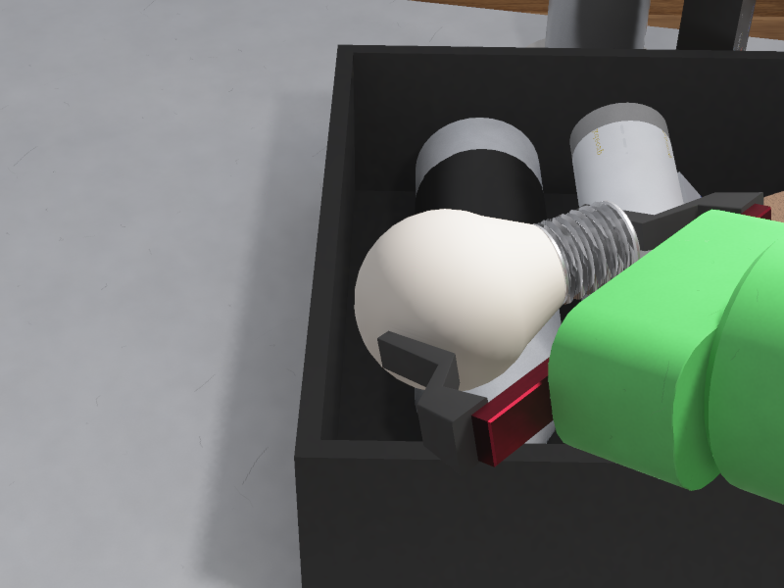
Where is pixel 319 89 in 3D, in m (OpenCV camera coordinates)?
(-0.062, -0.176, 1.073)

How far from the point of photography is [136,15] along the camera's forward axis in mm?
1178

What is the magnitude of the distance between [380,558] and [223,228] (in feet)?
1.199

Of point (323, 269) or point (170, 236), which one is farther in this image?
point (170, 236)

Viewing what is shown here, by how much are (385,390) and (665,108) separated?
305mm

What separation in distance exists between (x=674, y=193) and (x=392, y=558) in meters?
0.269

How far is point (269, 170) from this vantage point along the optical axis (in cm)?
97.5

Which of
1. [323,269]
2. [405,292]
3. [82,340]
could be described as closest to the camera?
[405,292]

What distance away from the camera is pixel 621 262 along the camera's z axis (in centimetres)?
35.7

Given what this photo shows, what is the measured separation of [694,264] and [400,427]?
46.0 cm

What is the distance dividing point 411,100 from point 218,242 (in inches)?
6.82

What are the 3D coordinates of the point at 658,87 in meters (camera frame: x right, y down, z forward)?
(0.190, -0.147, 0.888)

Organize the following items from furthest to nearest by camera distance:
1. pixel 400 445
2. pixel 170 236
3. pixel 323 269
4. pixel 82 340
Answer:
pixel 170 236, pixel 82 340, pixel 323 269, pixel 400 445

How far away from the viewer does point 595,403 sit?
0.288 meters

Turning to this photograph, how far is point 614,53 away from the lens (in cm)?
87.7

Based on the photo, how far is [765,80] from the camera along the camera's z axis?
2.899ft

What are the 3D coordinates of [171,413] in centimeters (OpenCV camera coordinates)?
(-13.5, 7.3, 76.5)

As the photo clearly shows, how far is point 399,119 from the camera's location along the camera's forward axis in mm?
908

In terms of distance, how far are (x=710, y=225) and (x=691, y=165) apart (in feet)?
2.057

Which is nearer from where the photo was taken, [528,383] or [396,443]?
[528,383]

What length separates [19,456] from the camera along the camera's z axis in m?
0.736

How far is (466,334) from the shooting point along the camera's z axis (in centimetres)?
32.9

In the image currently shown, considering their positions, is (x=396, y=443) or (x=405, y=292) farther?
(x=396, y=443)
